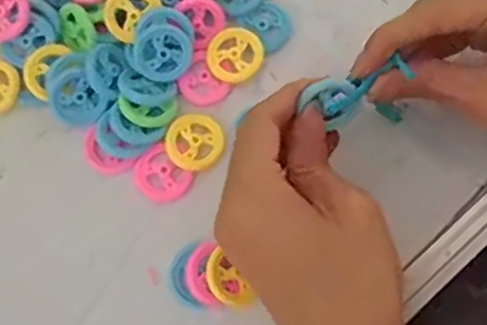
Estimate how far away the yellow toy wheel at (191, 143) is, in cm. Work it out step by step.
Opposite edges: (163, 143), (225, 143)
Physical size ≈ 3.2 cm
Size in pixels = 225 − 163 = 62 px
Focal length ≈ 640 px
Distance from the camera = focal length × physical size ÷ size in pixels = 640 × 3.2 ÷ 62 = 33.0 cm
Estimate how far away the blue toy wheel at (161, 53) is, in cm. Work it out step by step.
Opposite edges: (129, 52), (193, 52)
Physical size ≈ 3.3 cm
Size in pixels = 193 − 129 = 64 px
Distance from the camera = focal length × physical size ÷ size in pixels = 640 × 3.3 ÷ 64 = 33.0 cm
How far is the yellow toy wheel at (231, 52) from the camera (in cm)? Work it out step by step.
Opposite edges: (205, 56), (264, 56)
Physical size ≈ 3.1 cm
Size in pixels = 264 − 205 = 59 px
Distance from the camera = focal length × physical size ÷ size in pixels = 640 × 3.1 ÷ 59 = 33.6 cm
